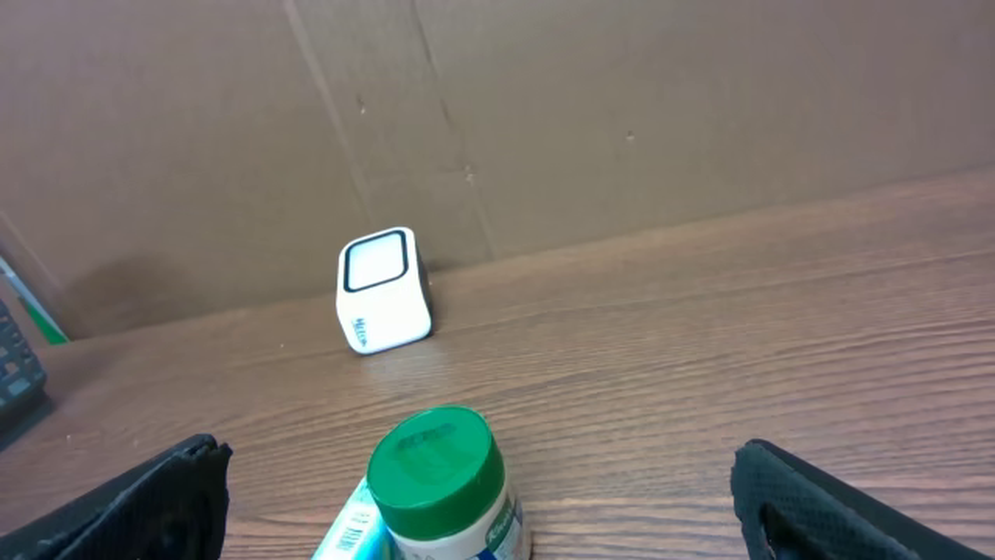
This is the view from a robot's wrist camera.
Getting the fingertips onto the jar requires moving 1.1 inches to the left, 4.4 inches down and 4.1 inches forward.
